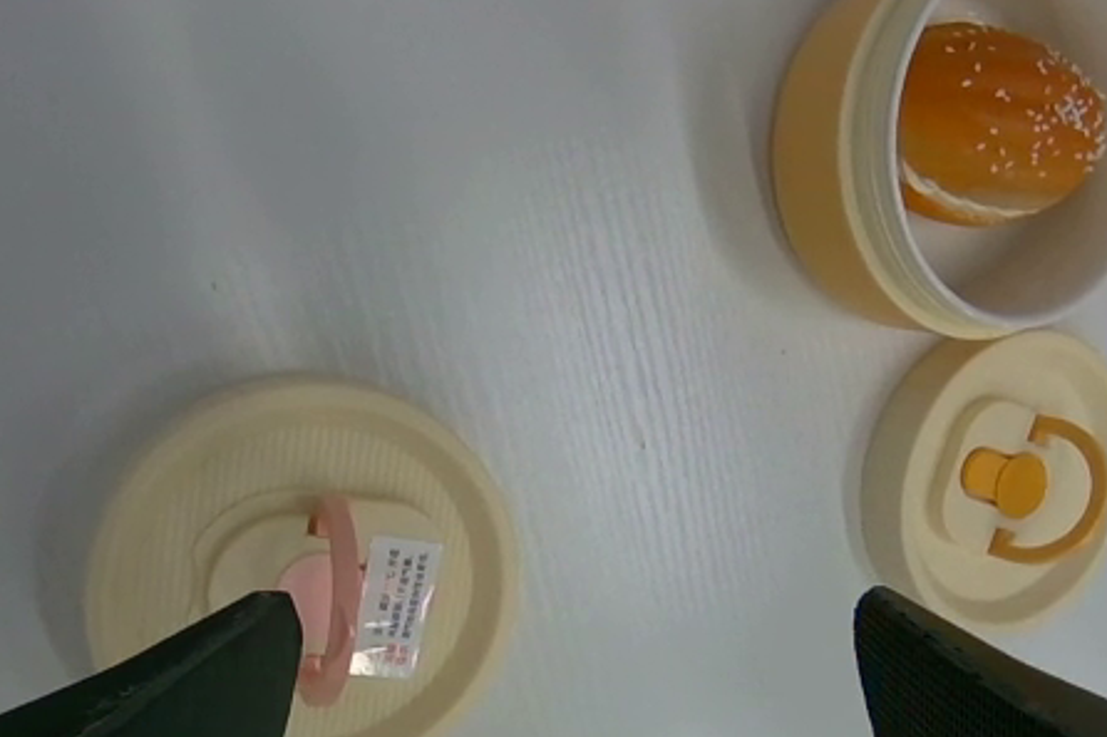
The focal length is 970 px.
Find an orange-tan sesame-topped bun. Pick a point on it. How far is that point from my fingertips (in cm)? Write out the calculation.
Where the fingertips would meet: pixel (567, 615), depth ~ 14.9 cm
Orange-tan sesame-topped bun: pixel (1003, 122), depth ~ 26.6 cm
Forward = object depth - fingertip depth = 26.6 - 14.9 = 11.7 cm
Right of the fingertips ~ 12.2 cm
Down from the fingertips ~ -12.1 cm
Distance = sqrt(forward**2 + right**2 + down**2) = sqrt(11.7**2 + 12.2**2 + (-12.1)**2) = 20.8 cm
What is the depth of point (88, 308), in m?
0.24
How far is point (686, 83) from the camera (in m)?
0.29
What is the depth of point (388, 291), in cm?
26.4
